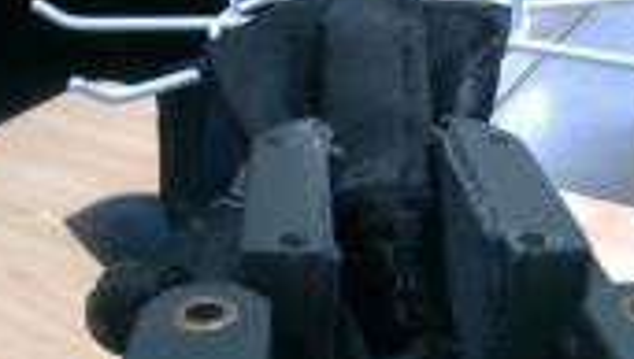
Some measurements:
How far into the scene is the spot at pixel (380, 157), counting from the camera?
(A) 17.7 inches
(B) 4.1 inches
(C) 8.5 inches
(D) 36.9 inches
(B)
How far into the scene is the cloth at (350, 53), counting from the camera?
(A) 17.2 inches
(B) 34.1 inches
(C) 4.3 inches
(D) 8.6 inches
(C)
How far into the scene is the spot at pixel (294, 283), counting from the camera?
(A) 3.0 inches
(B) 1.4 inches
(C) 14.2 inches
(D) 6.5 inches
(A)
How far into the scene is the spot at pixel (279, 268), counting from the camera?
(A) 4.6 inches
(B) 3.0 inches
(B)
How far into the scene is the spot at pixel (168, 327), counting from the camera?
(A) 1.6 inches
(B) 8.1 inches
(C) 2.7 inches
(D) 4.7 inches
(C)
